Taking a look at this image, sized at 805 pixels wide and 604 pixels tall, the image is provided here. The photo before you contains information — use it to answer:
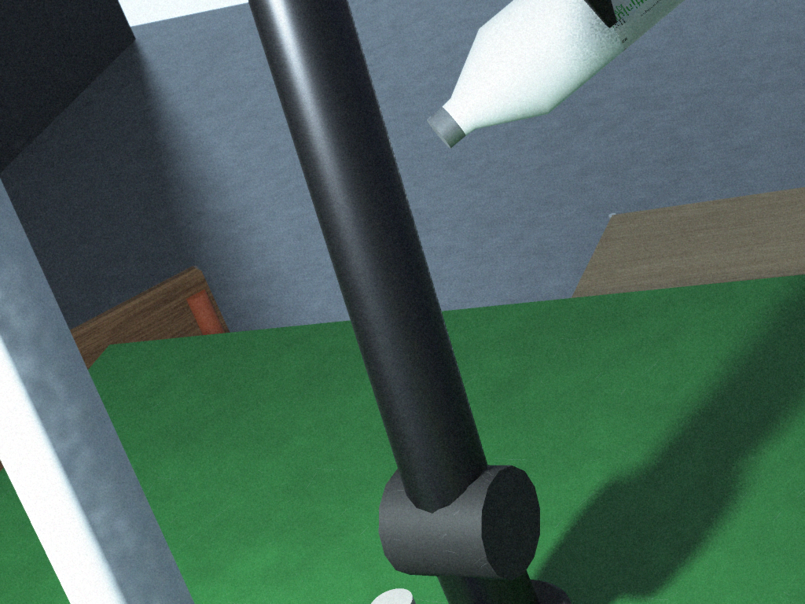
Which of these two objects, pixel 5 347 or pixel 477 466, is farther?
pixel 477 466

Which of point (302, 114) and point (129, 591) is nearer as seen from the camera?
point (129, 591)

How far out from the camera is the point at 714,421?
1584 millimetres

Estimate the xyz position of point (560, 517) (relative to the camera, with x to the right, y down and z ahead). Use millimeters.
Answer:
(128, 174, 1545)

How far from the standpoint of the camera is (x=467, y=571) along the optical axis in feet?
4.340

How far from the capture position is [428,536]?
1.322 metres

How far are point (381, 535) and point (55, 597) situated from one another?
48.4 cm

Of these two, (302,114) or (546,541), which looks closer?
(302,114)

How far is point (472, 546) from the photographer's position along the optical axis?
130.4cm

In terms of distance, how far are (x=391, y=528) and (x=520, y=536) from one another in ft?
0.297

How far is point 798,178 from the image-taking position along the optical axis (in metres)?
3.972

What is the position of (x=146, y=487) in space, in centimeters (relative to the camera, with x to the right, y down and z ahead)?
(-24.5, 17.7, 182.8)

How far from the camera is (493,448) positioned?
1.669 m

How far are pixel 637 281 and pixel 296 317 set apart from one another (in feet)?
6.037

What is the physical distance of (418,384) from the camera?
128.3cm

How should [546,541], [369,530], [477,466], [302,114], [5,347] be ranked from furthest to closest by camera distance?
[369,530] > [546,541] > [477,466] > [302,114] > [5,347]

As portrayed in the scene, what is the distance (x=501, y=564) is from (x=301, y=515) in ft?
1.321

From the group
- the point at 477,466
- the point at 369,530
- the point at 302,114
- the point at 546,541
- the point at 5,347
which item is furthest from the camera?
the point at 369,530

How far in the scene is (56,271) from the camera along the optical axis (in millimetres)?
4968

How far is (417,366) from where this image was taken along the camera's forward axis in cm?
127.9

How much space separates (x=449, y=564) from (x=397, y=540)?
4.1 centimetres

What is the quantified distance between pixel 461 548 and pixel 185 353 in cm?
79.7

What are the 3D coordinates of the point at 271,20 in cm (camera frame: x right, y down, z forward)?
(-8.2, -17.7, 119.9)
